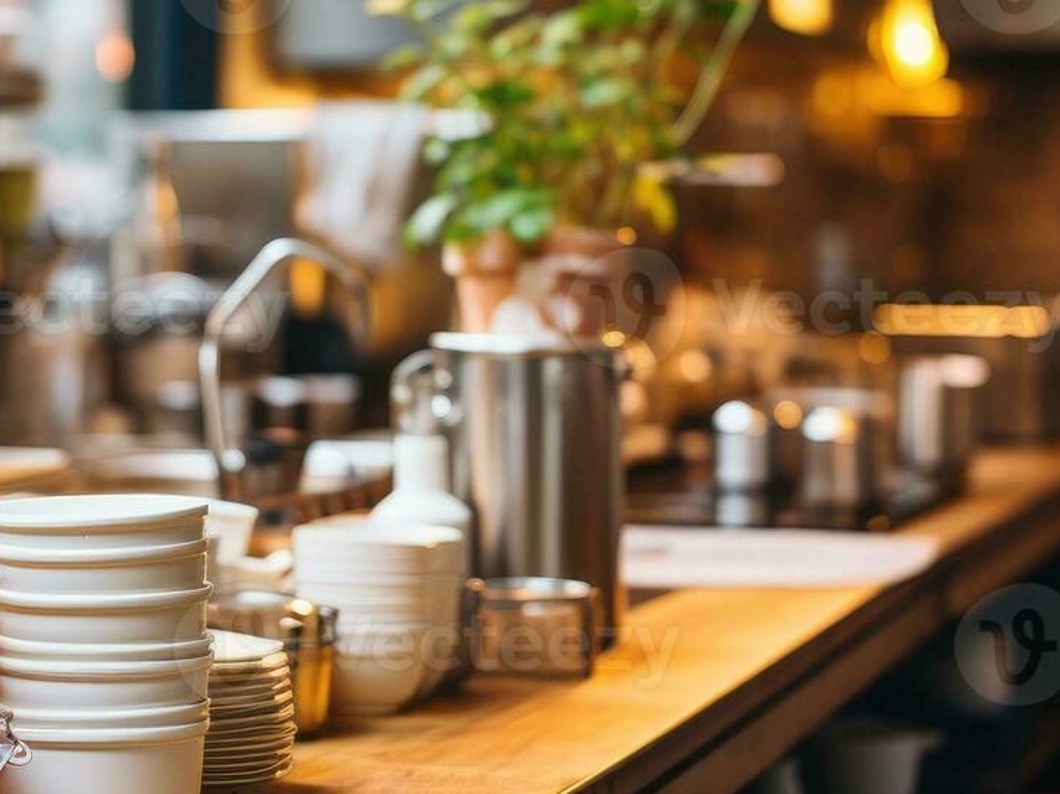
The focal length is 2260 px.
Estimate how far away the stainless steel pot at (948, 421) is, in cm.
489.8
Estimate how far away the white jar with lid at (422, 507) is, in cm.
255.9
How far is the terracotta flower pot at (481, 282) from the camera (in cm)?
339.1
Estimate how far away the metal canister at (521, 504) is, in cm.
267.6
